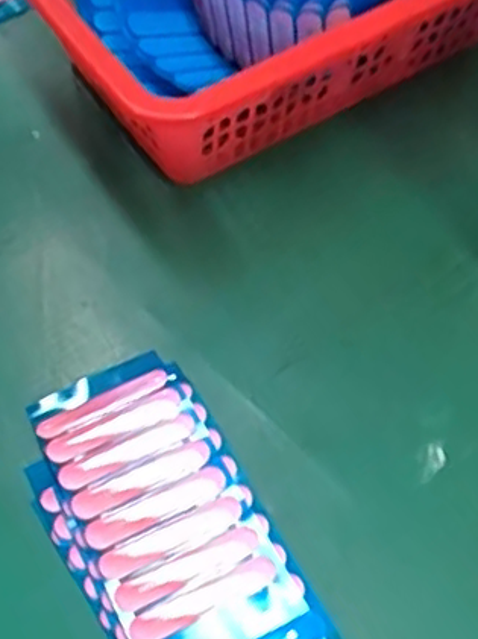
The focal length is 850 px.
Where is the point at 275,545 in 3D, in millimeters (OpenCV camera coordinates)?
(12, 75, 277)

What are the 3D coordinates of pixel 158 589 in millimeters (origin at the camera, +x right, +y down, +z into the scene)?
(-26, 88, 267)

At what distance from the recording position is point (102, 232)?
1.187 ft

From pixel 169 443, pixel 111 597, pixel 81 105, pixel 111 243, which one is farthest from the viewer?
pixel 81 105

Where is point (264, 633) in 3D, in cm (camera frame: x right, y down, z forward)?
(0.8, 9.9, 26.1)

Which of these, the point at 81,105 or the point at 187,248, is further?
the point at 81,105

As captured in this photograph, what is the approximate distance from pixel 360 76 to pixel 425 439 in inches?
6.58

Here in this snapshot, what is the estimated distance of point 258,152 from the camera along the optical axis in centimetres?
38.2

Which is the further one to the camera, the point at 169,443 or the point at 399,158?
the point at 399,158

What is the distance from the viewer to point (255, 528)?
0.916 feet

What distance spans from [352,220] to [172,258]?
0.077m

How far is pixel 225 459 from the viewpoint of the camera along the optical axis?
0.965 ft

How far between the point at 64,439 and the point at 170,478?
0.043m

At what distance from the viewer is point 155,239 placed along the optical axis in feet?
1.188

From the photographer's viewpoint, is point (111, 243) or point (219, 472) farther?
point (111, 243)

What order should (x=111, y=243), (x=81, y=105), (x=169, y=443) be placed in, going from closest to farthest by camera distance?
1. (x=169, y=443)
2. (x=111, y=243)
3. (x=81, y=105)

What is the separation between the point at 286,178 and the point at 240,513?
15.9 cm

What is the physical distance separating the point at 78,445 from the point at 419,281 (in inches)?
5.90

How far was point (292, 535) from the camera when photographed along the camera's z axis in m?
0.284

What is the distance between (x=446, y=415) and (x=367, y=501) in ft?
0.152

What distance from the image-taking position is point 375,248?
1.155ft

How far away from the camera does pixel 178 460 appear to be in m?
0.292

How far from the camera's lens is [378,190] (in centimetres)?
36.8
